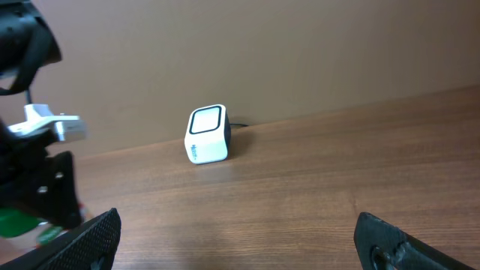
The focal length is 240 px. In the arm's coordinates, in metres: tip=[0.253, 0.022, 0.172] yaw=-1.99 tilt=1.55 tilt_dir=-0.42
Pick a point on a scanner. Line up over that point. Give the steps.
Scanner: at (208, 133)
Where the gripper would land: below the image
Error right in the image ≈ -0.098 m
Error up in the image ≈ 0.385 m
Image right, in the arm's axes = (cos(yaw), sin(yaw)) = (cos(-1.99), sin(-1.99)) = (-0.407, -0.913)
Image up, in the arm's axes = (-sin(yaw), cos(yaw)) = (0.913, -0.407)
Move = error right × image right + error up × image up = -0.098 × (-0.407, -0.913) + 0.385 × (0.913, -0.407) = (0.391, -0.067) m
Goal = tip + move = (0.253, 0.022) + (0.391, -0.067) = (0.644, -0.045) m
Distance to move = √(0.391² + (-0.067)²) = 0.397 m
Lined up before the move (within 0.02 m)? 0.397 ≥ 0.02, so no
